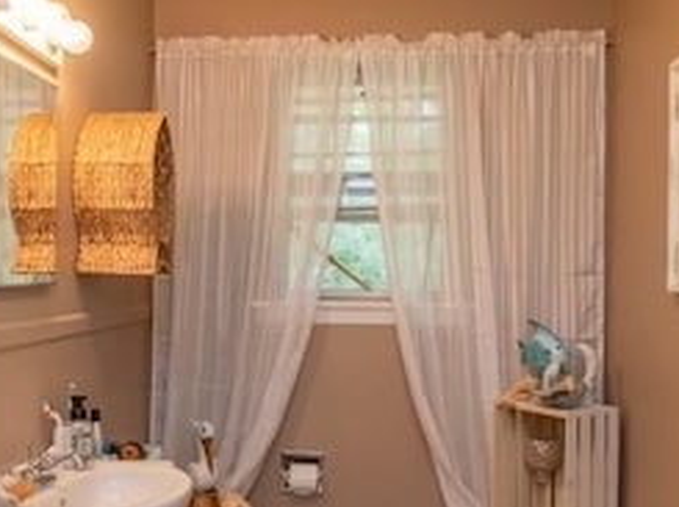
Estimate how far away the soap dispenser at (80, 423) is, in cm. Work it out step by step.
Edge pixels: (77, 384), (83, 463)
Actual span ≈ 22.2 cm
Span in pixels = √((83 - 77)² + (463 - 384)²) = 79 px
Focal length ≈ 890 px
Depth = focal length · actual span / span in pixels = 890 · 22.2 / 79 = 250.1 cm
